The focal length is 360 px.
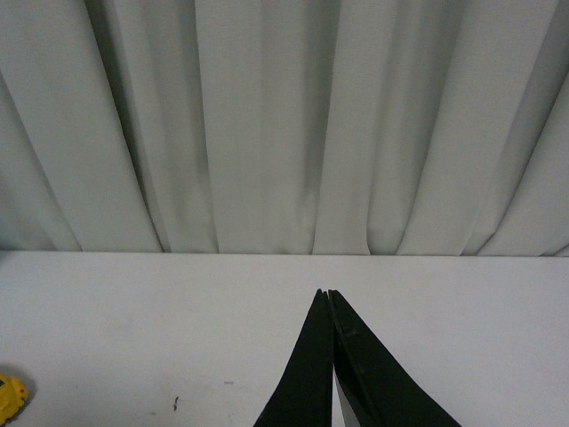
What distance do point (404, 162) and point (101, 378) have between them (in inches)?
16.92

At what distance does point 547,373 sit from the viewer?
0.380 m

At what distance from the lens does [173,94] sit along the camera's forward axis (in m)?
0.409

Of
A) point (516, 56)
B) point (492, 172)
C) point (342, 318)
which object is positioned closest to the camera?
point (342, 318)

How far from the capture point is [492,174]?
42.6cm

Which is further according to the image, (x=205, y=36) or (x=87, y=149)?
(x=87, y=149)

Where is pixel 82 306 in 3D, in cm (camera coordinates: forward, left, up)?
(46.7, 27.0, -11.8)

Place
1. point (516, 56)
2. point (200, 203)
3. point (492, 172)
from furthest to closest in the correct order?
point (200, 203) > point (492, 172) > point (516, 56)

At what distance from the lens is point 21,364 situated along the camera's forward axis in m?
0.393

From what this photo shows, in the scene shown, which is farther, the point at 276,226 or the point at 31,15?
the point at 276,226

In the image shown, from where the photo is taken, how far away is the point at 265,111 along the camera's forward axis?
402 millimetres

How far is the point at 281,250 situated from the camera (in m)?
0.548

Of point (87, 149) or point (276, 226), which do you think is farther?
point (276, 226)

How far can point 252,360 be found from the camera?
0.394m

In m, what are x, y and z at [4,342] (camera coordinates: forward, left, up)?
(0.420, 0.335, -0.150)

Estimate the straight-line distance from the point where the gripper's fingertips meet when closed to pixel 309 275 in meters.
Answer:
0.418

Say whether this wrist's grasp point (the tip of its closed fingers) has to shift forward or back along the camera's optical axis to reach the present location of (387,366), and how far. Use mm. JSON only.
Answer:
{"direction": "back", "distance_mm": 32}

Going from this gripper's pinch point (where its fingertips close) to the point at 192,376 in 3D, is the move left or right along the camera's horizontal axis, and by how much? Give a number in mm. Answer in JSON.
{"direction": "left", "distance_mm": 107}

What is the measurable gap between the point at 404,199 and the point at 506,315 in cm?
19.4

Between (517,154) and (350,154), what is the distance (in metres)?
0.214

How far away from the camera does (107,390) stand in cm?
36.4

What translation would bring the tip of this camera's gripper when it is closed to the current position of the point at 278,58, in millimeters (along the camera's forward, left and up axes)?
(268, 14, 189)

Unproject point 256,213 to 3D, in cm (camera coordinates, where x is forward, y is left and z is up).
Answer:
(49.5, 4.0, 0.7)

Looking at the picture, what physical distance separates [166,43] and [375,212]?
1.083ft

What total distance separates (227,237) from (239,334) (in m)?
0.156

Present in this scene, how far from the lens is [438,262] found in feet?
1.746

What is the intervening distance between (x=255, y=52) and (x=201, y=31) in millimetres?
56
